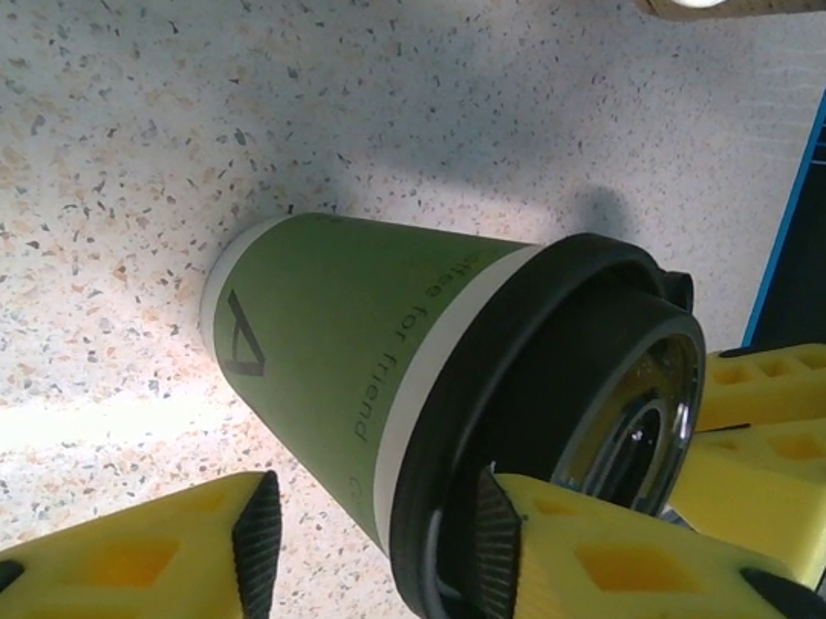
To bring the jaws onto the cup at 340,330 vertically in the wrist view, the gripper should travel 0.7 cm up.
Moving straight along its axis, the tool tip reaches the level of the cup at 340,330 after 3.9 cm.
